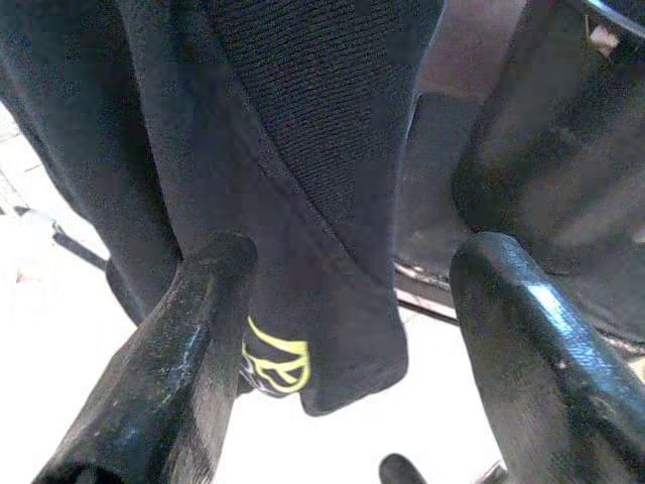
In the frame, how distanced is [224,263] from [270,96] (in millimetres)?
43

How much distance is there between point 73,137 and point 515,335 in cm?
12.0

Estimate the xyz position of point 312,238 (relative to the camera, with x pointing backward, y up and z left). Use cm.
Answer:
(-13.2, 0.3, 0.3)

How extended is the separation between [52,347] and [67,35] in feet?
2.63

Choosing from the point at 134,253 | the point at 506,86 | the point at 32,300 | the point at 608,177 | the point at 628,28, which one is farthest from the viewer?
the point at 32,300

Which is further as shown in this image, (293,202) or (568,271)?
(568,271)

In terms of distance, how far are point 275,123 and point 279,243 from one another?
0.04 meters

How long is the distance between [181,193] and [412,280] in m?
0.37

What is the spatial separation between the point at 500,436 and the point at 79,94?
0.416ft

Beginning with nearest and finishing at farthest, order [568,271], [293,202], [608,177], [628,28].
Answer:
[293,202] < [628,28] < [608,177] < [568,271]

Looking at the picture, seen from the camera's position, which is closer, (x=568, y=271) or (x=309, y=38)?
(x=309, y=38)

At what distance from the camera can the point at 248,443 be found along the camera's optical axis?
692 millimetres

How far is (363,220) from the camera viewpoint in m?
0.13

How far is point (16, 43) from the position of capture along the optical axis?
0.10m

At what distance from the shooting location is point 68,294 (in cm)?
77.1

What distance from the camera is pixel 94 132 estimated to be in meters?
0.11

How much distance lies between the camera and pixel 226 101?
0.320ft

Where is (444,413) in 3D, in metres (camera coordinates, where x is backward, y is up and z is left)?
(-0.744, -0.312, -0.227)

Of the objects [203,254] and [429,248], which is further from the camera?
[429,248]

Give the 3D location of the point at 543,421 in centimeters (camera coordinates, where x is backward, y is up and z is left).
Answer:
(-6.2, -2.7, -3.4)

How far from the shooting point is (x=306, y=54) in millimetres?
91

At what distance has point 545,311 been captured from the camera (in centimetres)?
6.7

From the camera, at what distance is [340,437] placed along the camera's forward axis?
0.71 metres
